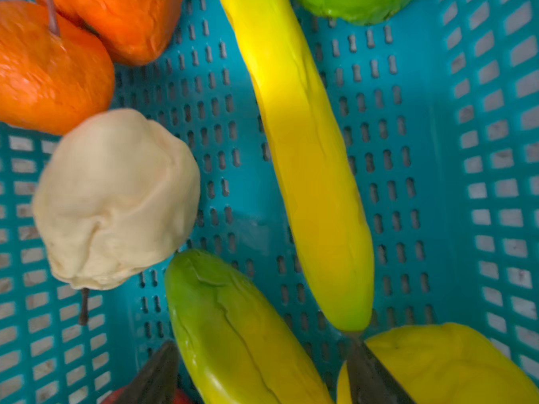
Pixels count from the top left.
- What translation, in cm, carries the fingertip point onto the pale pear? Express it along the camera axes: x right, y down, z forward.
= (-5.6, -5.0, 1.0)
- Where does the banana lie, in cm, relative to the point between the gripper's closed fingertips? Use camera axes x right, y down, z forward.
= (1.9, -7.1, 2.6)
